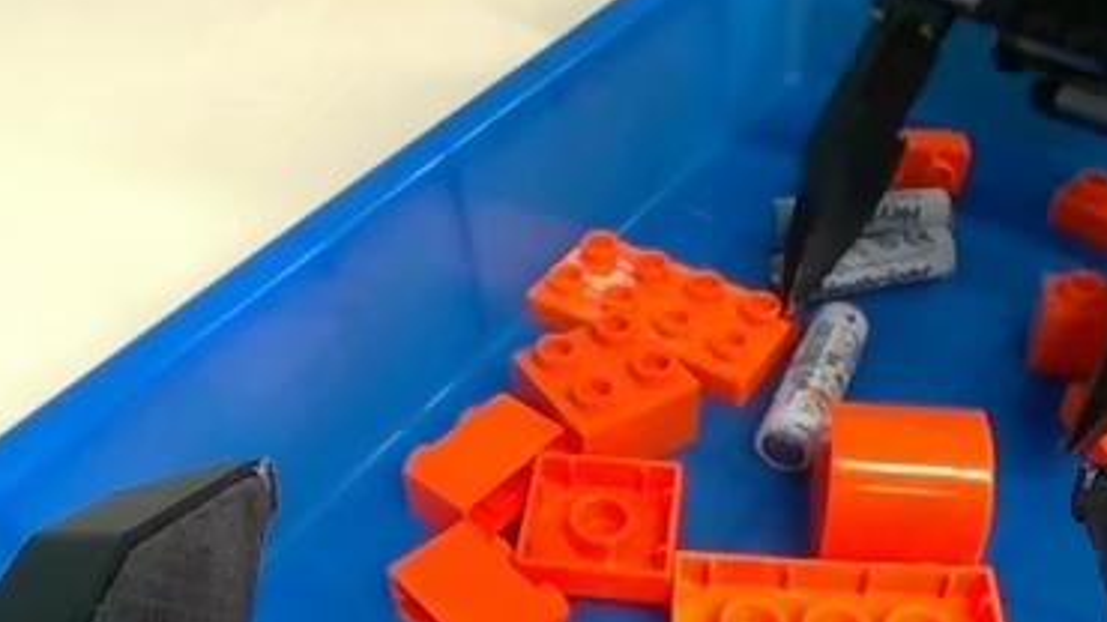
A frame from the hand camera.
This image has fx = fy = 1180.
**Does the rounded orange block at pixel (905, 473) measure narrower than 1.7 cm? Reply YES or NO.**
NO

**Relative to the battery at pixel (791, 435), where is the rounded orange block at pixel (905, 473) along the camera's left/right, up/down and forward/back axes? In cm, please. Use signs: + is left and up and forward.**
(-1.5, -0.7, -3.4)

